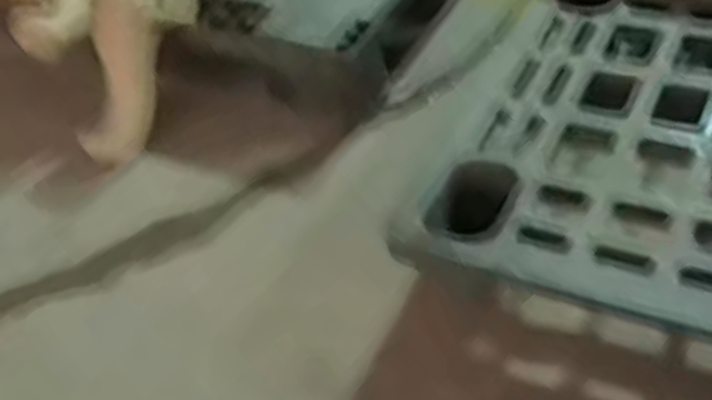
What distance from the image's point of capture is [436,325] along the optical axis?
100.2 cm

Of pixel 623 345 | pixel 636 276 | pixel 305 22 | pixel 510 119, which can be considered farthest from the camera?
pixel 305 22

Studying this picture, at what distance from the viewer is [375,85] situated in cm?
133.0

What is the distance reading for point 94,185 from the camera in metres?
1.349

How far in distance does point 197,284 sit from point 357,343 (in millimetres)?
219

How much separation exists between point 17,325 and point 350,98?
0.531m

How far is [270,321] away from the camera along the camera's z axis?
106.4cm

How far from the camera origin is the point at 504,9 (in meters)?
1.333

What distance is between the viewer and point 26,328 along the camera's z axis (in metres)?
1.160

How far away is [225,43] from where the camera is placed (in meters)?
1.342

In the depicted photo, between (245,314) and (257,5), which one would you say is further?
(257,5)

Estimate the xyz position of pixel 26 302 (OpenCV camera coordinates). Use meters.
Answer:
(-0.421, 0.130, 1.192)

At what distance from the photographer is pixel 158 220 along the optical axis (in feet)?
3.907

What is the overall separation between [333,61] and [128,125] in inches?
13.42

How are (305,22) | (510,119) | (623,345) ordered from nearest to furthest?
1. (623,345)
2. (510,119)
3. (305,22)

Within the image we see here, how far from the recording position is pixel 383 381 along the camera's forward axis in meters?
1.009

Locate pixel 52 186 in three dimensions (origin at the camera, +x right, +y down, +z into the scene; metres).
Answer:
(-0.445, -0.022, 1.354)

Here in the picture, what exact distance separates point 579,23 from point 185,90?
0.637 m

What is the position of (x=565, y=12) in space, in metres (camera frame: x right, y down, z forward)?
(0.284, -0.254, 1.162)

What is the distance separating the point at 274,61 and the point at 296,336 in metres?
0.454

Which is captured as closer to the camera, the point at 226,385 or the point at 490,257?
the point at 490,257

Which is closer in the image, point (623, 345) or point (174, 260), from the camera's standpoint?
point (623, 345)

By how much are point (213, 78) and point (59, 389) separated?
52.3cm
